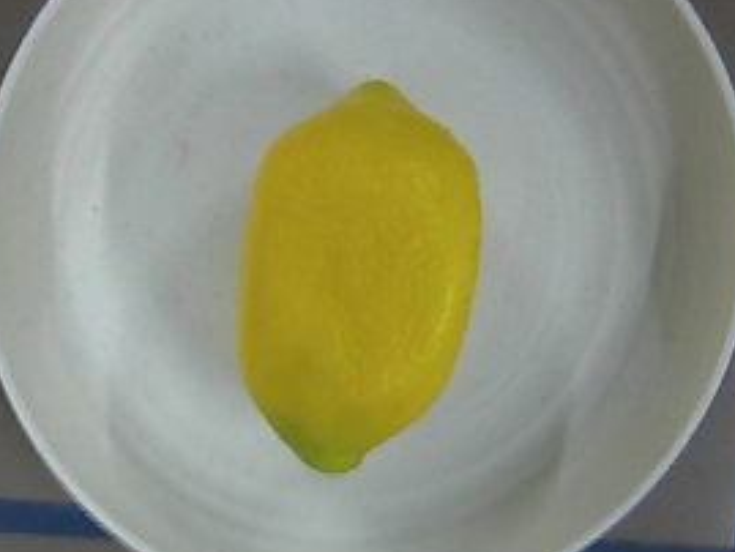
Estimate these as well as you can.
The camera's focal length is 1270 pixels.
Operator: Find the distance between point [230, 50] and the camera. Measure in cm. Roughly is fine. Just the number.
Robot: 34
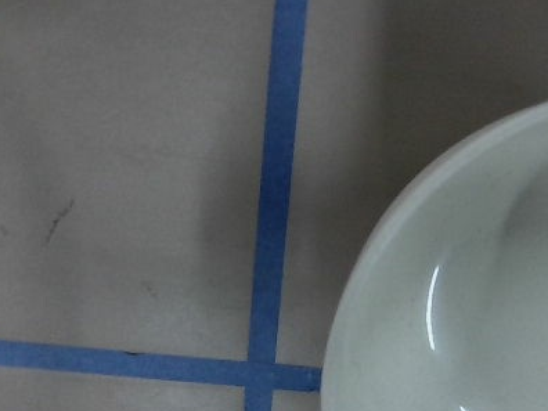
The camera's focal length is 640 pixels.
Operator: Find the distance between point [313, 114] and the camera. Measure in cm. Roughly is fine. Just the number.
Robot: 20
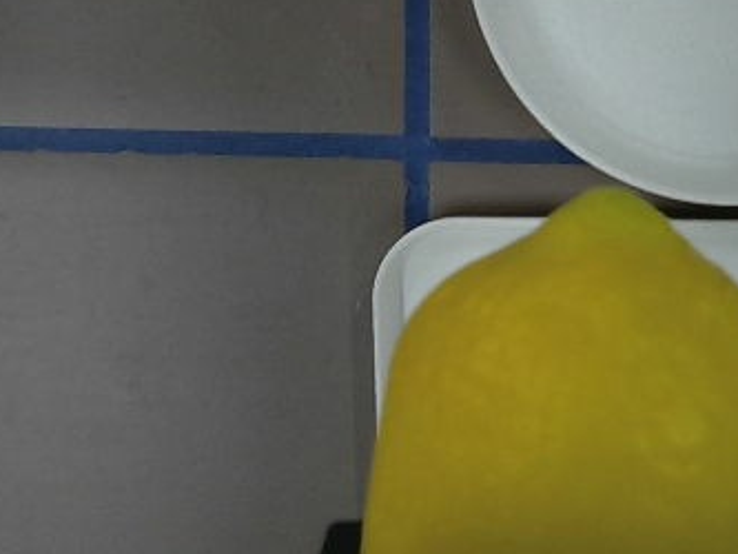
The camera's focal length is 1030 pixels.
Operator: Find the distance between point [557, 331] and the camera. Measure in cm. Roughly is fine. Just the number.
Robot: 13
